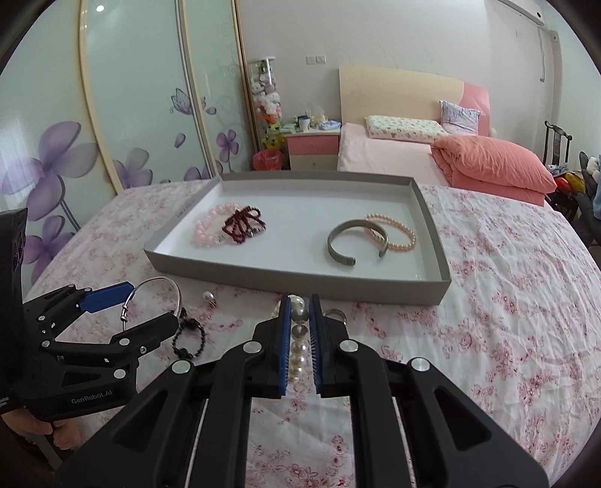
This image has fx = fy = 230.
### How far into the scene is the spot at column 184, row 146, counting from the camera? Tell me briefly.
It's 125.2 cm away.

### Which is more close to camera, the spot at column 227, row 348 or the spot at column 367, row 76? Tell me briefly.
It's the spot at column 227, row 348.

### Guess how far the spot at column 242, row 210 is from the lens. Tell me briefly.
Approximately 30.0 cm.

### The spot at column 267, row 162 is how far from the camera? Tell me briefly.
Approximately 187.7 cm.

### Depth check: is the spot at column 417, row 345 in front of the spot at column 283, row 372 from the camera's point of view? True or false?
False

